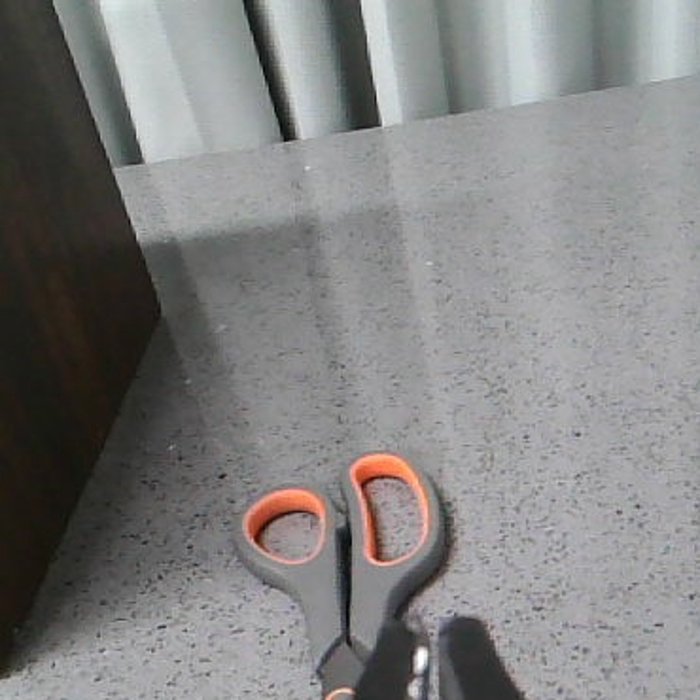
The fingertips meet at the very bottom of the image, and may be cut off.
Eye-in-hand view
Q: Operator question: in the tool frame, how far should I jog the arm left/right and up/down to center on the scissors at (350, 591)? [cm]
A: Left 2.6 centimetres, down 9.2 centimetres.
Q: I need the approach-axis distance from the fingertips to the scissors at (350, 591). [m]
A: 0.181 metres.
